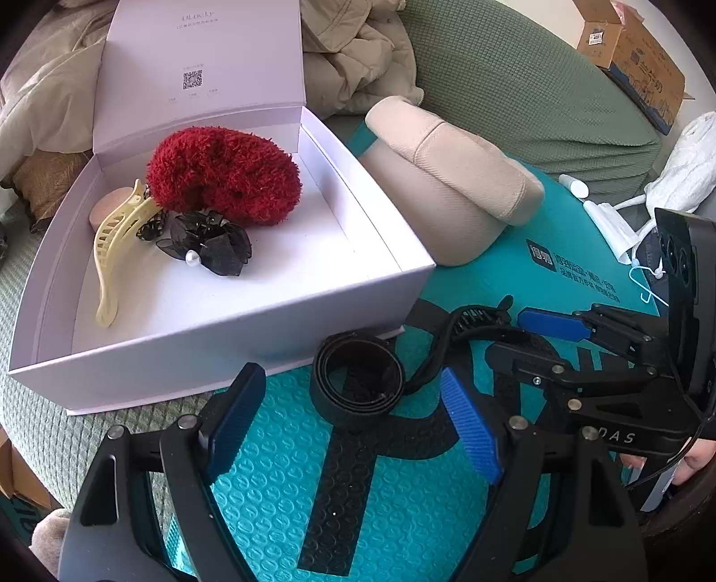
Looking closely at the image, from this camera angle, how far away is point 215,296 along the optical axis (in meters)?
0.15

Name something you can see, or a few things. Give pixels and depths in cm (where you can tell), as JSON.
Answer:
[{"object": "open white box", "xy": [223, 331], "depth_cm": 9.0}, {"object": "teal mat", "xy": [278, 469], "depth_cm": 10.6}, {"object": "coiled black band", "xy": [358, 381]}]

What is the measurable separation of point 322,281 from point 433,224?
0.09 metres

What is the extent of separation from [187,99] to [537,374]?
34.2 cm

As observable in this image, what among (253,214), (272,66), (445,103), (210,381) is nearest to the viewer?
(210,381)

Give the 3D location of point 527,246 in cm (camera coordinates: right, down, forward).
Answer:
(18.9, -4.6, 25.5)

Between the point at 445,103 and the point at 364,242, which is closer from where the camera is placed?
the point at 364,242

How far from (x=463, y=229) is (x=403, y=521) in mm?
198

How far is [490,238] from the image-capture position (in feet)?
0.71

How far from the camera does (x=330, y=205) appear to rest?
8.44 inches

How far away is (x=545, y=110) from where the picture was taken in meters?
0.39

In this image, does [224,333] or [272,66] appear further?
[272,66]

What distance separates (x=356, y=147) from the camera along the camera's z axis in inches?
11.88

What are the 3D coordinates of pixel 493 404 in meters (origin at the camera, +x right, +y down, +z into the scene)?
(0.050, 0.041, 0.083)

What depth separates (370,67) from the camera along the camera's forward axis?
0.31 m

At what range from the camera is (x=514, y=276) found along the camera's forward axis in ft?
0.72

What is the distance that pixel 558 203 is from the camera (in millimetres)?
365

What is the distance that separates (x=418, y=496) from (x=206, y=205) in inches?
8.74
